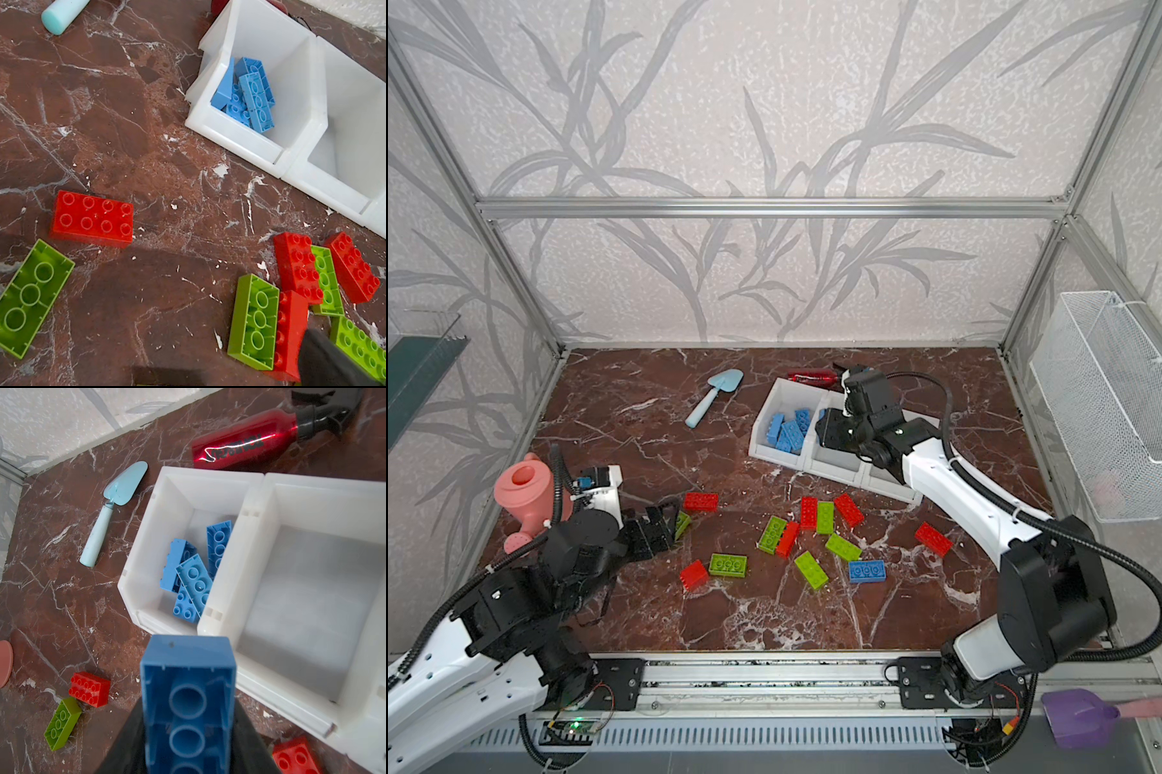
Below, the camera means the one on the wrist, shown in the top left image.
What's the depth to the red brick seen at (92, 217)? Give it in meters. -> Roughly 0.273 meters.
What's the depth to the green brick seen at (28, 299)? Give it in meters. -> Roughly 0.232 meters.
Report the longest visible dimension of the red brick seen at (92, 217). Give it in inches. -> Looks like 2.5 inches.
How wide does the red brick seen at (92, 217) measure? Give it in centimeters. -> 3.2 centimeters wide.
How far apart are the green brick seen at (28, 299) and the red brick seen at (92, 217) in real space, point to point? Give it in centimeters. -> It comes to 7.1 centimeters.
